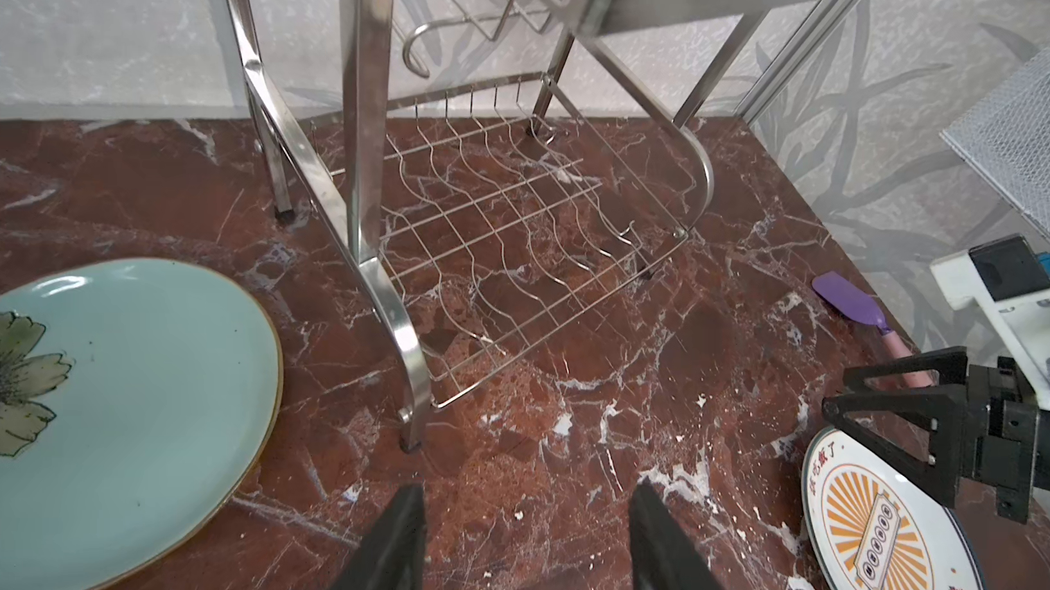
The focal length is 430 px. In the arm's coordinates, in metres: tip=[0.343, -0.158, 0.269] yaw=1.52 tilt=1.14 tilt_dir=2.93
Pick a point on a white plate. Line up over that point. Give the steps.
White plate: at (105, 409)
Going straight down, the gripper lands at: (407, 584)
Gap right in the picture ~ -0.207 m
Gap up in the picture ~ 0.087 m
Picture right, in the arm's axes = (cos(yaw), sin(yaw)) = (cos(1.52), sin(1.52)) = (0.051, 0.999)
Picture up, in the arm's axes = (-sin(yaw), cos(yaw)) = (-0.999, 0.051)
Move = gap right * picture right + gap up * picture up = -0.207 * (0.051, 0.999) + 0.087 * (-0.999, 0.051) = (-0.097, -0.202) m
Target = tip + move = (0.343, -0.158) + (-0.097, -0.202) = (0.246, -0.360) m
Length of the move = sqrt((-0.097)**2 + (-0.202)**2) = 0.224 m
Lined up already (within 0.02 m)? 0.224 >= 0.02, so no
